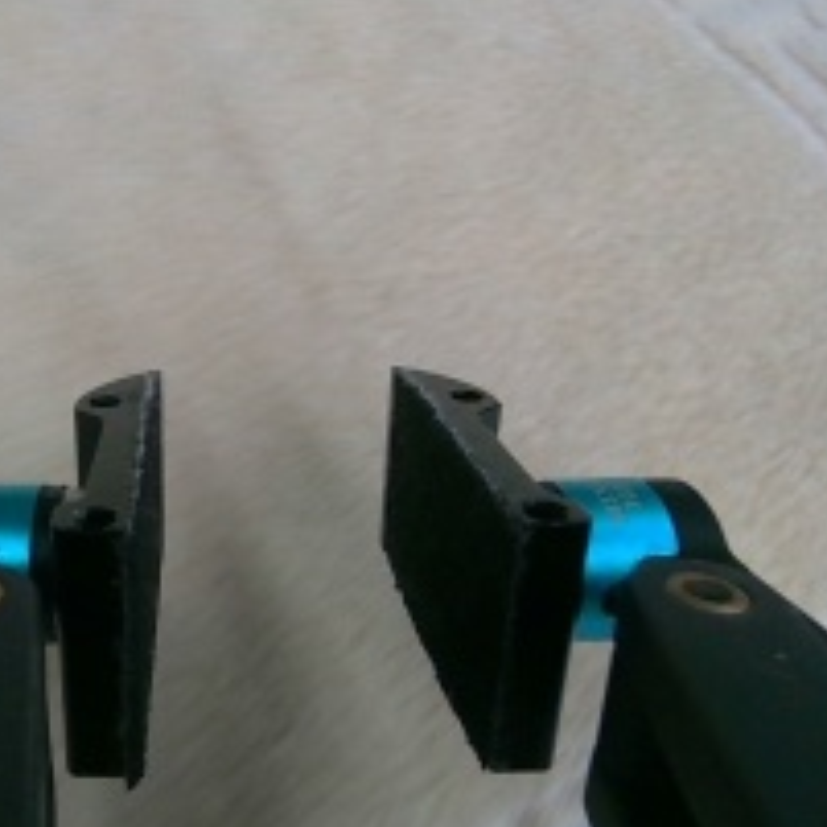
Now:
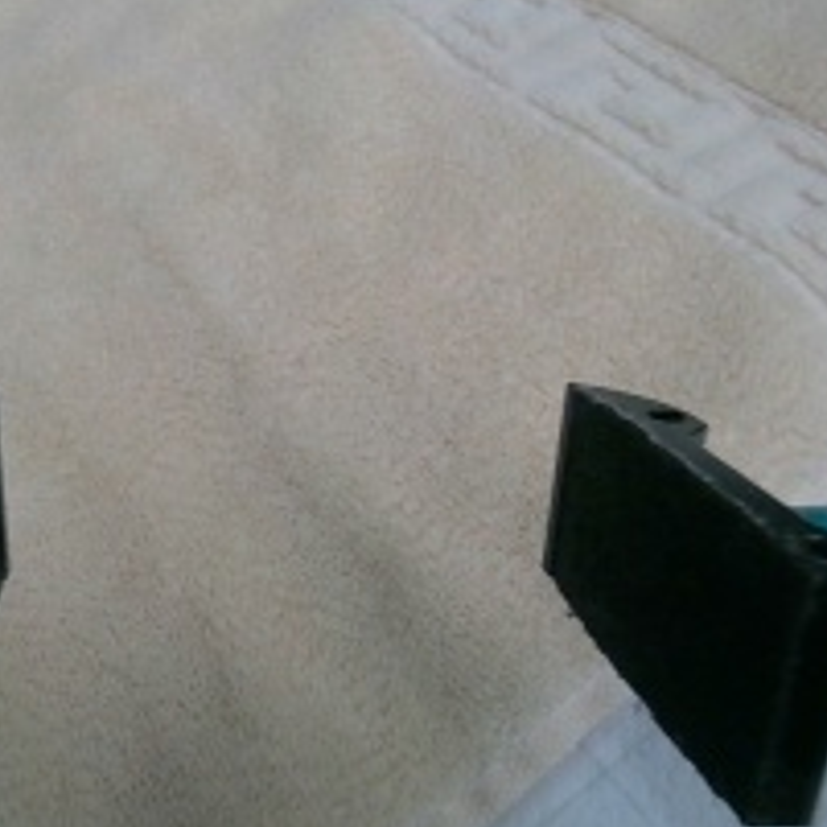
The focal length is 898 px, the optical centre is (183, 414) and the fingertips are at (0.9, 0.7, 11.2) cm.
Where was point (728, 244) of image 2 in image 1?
out of view
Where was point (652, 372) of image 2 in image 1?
[800, 378]
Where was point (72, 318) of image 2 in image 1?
[125, 199]
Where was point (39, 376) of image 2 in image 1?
[82, 262]
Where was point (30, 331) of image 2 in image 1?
[76, 207]
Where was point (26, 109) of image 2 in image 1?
out of view
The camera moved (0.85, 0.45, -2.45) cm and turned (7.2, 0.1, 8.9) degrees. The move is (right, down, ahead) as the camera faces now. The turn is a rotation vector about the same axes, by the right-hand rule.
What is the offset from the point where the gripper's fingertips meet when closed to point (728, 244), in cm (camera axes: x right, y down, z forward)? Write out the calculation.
In image 1: out of view, so can't triangulate
Estimated depth ≈ 17.6 cm
Right of the camera = (x − centre x) × depth / focal length = (728 − 183) × 17.6 / 898 = 10.7 cm
Down from the camera = (y − centre y) × depth / focal length = (244 − 414) × 17.6 / 898 = -3.3 cm
From the fingertips = (right, down, depth) − fingertips = (10.7, -3.3, 17.6) − (0.9, 0.7, 11.2) = (9.8, -4.0, 6.4) cm
Between the fingers? no
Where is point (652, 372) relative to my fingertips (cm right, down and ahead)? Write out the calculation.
In image 1: (800, 378)
Lens distortion: small
Corrected for the turn = (800, 378) rotated by (-7.2, -0.1, -8.9) degrees = (791, 396)
Parallax in x = 791 − 652 = 139 px
Pixels from centre = 791 − 183 = 608 px
Depth = (focal length × move right − pixels from centre × move ahead) / parallax = (898 × 0.85 − 608 × (-2.45)) / 139 = (763.3 − (-1489.6)) / 139 = 2252.9 / 139 = 16.2 cm
Right of the camera = (x − centre x) × depth / focal length = (652 − 183) × 16.2 / 898 = 8.5 cm
Down from the camera = (y − centre y) × depth / focal length = (372 − 414) × 16.2 / 898 = -0.8 cm
From the fingertips = (right, down, depth) − fingertips = (8.5, -0.8, 16.2) − (0.9, 0.7, 11.2) = (7.6, -1.5, 5.0) cm
Between the fingers? no
